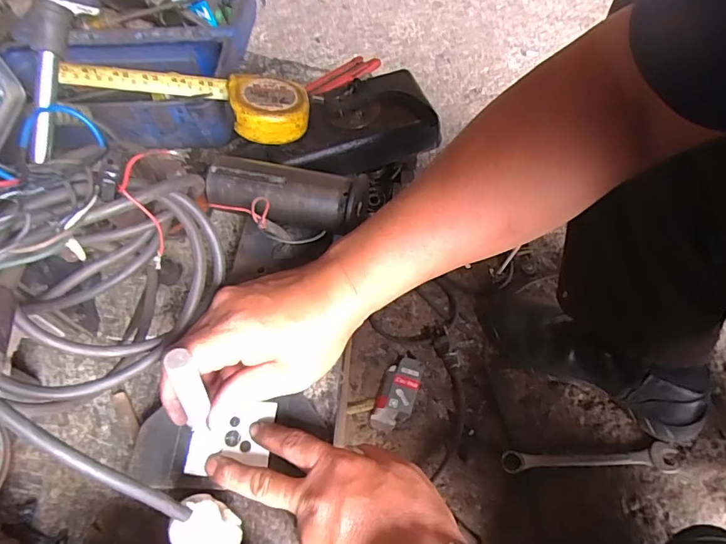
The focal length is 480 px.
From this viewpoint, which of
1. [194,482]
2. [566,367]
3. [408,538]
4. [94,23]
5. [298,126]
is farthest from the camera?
[566,367]

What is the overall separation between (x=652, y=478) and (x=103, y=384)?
64.2 cm

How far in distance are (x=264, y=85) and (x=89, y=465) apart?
35.3 centimetres

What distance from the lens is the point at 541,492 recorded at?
61.7cm

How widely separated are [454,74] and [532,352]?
64.7 centimetres

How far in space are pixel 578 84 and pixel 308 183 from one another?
20.3 centimetres

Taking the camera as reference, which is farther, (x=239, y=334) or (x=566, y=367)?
(x=566, y=367)

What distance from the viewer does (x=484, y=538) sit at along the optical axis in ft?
1.943

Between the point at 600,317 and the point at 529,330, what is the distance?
0.115 meters

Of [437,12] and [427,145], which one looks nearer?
[427,145]

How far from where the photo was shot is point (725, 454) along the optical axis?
618mm

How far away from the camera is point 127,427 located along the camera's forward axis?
383 millimetres

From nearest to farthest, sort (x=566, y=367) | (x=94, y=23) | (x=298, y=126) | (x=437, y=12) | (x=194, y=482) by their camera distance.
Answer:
1. (x=194, y=482)
2. (x=298, y=126)
3. (x=94, y=23)
4. (x=566, y=367)
5. (x=437, y=12)

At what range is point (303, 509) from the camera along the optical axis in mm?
294

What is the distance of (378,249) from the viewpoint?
31.7cm

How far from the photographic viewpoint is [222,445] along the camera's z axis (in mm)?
357

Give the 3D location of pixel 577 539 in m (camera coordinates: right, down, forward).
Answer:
(0.262, 0.327, 0.588)

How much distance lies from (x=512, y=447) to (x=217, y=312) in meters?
0.499

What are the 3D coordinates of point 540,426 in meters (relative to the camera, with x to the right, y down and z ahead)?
(0.241, 0.211, 0.657)

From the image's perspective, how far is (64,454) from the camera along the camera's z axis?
0.811 ft

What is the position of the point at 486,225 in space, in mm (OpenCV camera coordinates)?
(81, -30, 317)

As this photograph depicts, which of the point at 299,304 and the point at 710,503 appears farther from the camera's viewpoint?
the point at 710,503

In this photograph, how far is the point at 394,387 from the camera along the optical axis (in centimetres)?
68.6
